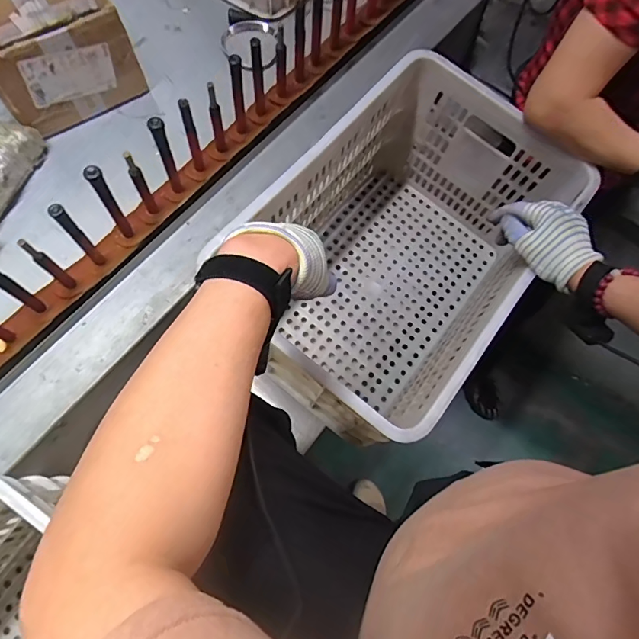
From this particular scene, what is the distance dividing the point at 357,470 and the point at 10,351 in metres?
0.977

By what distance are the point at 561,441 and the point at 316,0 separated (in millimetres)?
1334

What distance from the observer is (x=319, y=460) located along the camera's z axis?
1.281m

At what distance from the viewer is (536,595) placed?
0.650 feet

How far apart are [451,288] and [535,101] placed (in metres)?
0.354

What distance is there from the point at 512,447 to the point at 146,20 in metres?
1.419

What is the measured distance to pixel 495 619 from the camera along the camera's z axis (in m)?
0.200

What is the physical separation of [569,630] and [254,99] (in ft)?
2.458

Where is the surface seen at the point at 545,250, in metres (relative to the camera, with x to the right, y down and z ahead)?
(0.286, -0.087, 0.554)

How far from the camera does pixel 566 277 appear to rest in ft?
1.818

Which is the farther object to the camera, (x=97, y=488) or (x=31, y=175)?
(x=31, y=175)

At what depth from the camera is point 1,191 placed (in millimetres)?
648

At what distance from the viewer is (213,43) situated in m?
0.790

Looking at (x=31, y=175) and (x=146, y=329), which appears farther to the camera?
(x=31, y=175)

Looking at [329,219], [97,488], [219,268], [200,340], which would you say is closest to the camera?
[97,488]

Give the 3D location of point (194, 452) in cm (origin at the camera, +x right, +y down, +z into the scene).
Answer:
(-7.0, 7.4, 24.5)

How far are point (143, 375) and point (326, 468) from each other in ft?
3.628

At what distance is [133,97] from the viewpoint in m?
0.754

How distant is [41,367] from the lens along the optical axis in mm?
600

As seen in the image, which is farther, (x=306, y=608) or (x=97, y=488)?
(x=306, y=608)

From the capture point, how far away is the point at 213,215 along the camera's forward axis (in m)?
0.696

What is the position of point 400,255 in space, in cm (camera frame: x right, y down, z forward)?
(15.8, -12.4, 85.3)

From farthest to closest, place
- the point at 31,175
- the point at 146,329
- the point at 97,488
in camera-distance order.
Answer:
the point at 31,175, the point at 146,329, the point at 97,488
